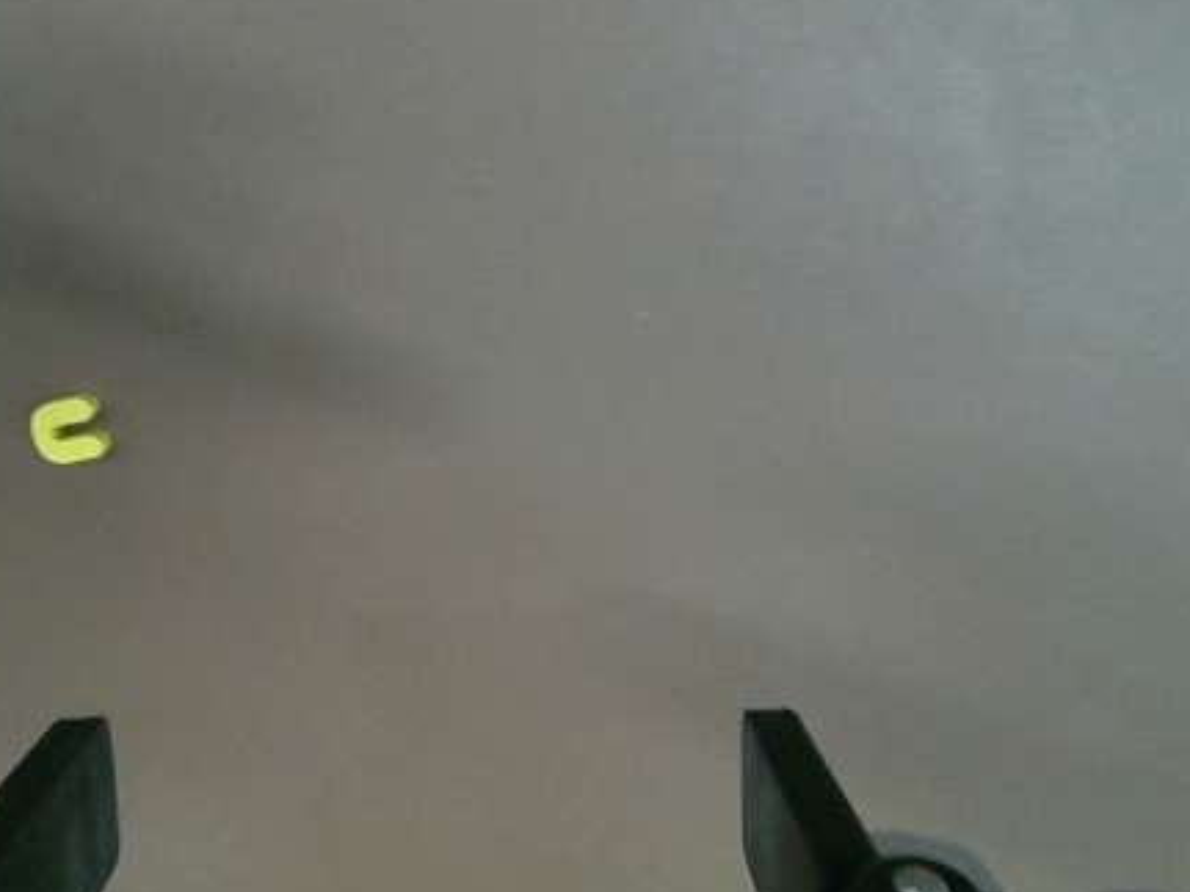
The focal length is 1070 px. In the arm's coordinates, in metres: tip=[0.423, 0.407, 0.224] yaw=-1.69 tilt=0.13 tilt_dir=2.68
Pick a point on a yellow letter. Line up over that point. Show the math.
Yellow letter: pixel (67, 432)
Going straight down, the gripper lands at: (489, 357)
Error right in the image: about -0.156 m
Error up in the image: about -0.027 m
Image right, in the arm's axes = (cos(yaw), sin(yaw)) = (cos(-1.69), sin(-1.69)) = (-0.119, -0.993)
Image up, in the arm's axes = (-sin(yaw), cos(yaw)) = (0.993, -0.119)
Move = error right * image right + error up * image up = -0.156 * (-0.119, -0.993) + (-0.027) * (0.993, -0.119) = (-0.008, 0.158) m
Goal = tip + move = (0.423, 0.407) + (-0.008, 0.158) = (0.415, 0.565) m
Distance to move = sqrt((-0.008)^2 + 0.158^2) = 0.158 m
Lined up before moving (within 0.02 m)? 0.158 >= 0.02, so no
